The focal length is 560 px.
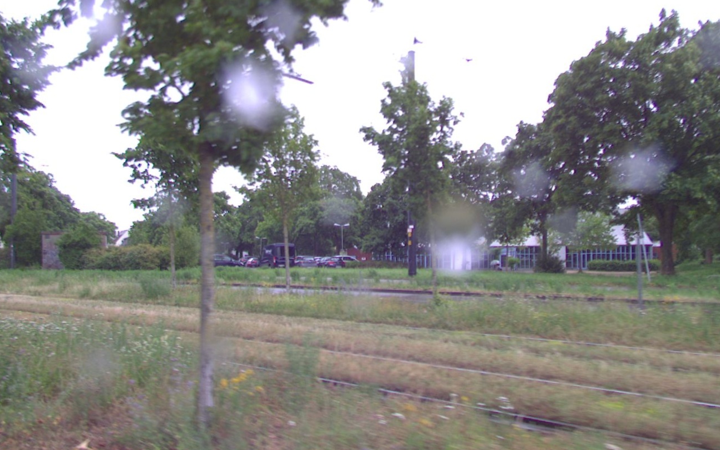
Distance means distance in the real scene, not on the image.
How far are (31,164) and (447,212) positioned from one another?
365 inches

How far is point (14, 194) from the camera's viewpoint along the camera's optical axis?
158ft

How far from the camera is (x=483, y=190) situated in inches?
1871

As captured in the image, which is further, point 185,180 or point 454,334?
point 185,180

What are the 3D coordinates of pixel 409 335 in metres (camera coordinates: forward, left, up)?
(9.95, -0.88, -1.93)

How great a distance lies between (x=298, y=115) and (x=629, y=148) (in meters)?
24.4

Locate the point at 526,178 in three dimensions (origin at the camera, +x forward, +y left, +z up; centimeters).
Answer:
(3090, -926, 247)

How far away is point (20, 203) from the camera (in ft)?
173

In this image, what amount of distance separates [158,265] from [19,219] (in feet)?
49.6

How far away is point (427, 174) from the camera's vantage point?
44.8 ft

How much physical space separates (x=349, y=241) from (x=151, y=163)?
148ft

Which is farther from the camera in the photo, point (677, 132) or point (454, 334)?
point (677, 132)

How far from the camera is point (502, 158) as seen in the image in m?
34.1

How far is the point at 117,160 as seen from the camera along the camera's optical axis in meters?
20.2

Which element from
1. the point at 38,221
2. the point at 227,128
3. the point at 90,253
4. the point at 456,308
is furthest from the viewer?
the point at 38,221

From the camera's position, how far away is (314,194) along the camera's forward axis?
58.7ft

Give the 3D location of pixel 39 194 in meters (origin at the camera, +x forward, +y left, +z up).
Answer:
(55.29, 31.85, 2.94)

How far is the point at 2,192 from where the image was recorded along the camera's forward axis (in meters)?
53.7

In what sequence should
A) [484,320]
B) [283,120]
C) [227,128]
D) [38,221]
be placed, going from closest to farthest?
[227,128] → [283,120] → [484,320] → [38,221]

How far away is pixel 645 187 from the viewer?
23.6 m

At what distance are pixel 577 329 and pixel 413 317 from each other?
3.56 meters

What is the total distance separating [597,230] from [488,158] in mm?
37277

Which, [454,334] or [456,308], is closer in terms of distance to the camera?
[454,334]
